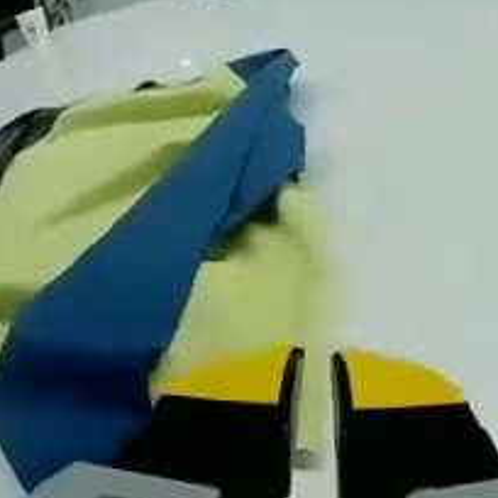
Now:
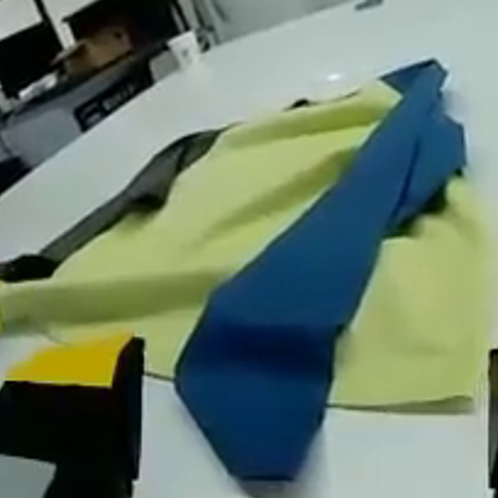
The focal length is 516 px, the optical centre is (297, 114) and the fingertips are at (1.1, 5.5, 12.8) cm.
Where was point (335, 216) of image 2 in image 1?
[161, 215]
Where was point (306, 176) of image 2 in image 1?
[140, 167]
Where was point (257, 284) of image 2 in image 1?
[74, 292]
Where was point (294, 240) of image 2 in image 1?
[118, 239]
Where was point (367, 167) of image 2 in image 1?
[199, 163]
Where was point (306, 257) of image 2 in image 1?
[129, 259]
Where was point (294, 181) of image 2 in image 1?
[128, 171]
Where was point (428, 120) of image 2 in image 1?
[268, 116]
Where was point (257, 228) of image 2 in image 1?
[85, 222]
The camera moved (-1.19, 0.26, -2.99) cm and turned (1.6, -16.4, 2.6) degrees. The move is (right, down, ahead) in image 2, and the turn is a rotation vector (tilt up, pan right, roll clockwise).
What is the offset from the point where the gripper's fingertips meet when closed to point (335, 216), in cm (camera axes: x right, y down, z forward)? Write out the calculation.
Same point in image 1: (161, 215)
Lens distortion: too large to triangulate
Depth by eye ~ 29.9 cm
Right of the camera = (x - centre x) * depth / focal length = (335 - 297) * 29.9 / 516 = 2.2 cm
Down from the camera = (y - centre y) * depth / focal length = (216 - 114) * 29.9 / 516 = 5.9 cm
Offset = (right, down, depth) - fingertips = (2.2, 5.9, 29.9) - (1.1, 5.5, 12.8) = (1.1, 0.4, 17.1) cm
Would the fingertips close on that exact spot? no
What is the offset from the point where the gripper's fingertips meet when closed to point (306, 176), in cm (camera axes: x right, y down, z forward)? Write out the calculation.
Same point in image 1: (140, 167)
Lens distortion: too large to triangulate
Depth by eye ~ 39.5 cm
Right of the camera = (x - centre x) * depth / focal length = (306 - 297) * 39.5 / 516 = 0.7 cm
Down from the camera = (y - centre y) * depth / focal length = (176 - 114) * 39.5 / 516 = 4.7 cm
Offset = (right, down, depth) - fingertips = (0.7, 4.7, 39.5) - (1.1, 5.5, 12.8) = (-0.4, -0.8, 26.7) cm
Would the fingertips close on that exact spot? no
